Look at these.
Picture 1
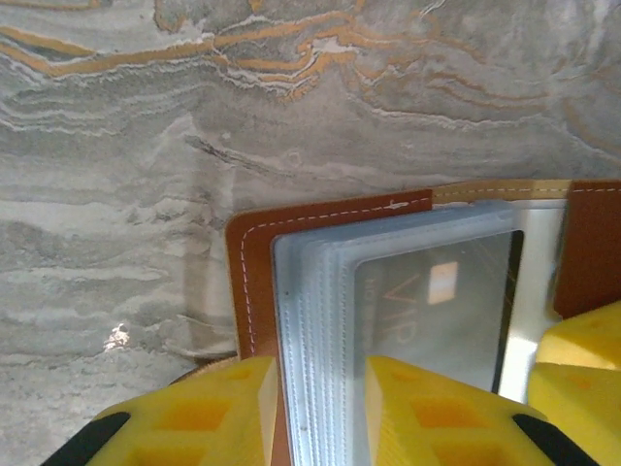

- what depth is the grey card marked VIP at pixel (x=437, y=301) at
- Around 10.1 cm.
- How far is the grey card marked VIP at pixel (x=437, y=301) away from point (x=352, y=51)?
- It's about 6.7 cm.
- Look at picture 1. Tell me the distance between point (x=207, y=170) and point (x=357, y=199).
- It comes to 3.8 cm.
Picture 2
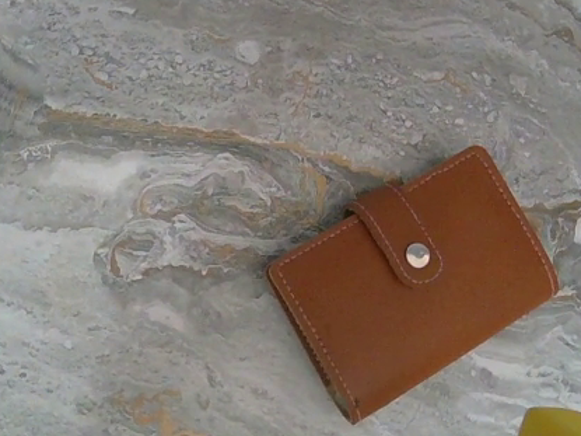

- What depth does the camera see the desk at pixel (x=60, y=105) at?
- It's 21.4 cm away.
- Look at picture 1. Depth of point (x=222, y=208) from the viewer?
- That's 9.3 cm.
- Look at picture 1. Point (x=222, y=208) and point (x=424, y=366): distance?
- The distance is about 7.0 cm.
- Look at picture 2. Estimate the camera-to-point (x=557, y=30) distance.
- It's roughly 27.0 cm from the lens.
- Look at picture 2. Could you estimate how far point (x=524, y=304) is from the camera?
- Point (x=524, y=304) sits about 23.4 cm away.
